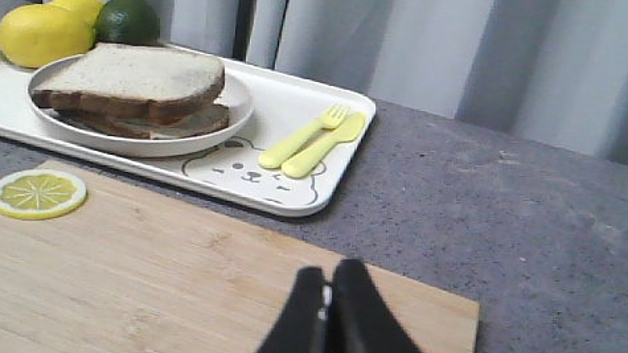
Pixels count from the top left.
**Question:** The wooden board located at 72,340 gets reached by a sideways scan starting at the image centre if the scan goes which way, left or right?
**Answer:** Left.

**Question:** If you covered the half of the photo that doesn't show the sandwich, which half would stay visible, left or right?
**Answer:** Left.

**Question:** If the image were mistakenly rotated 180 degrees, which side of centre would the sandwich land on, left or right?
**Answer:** Right.

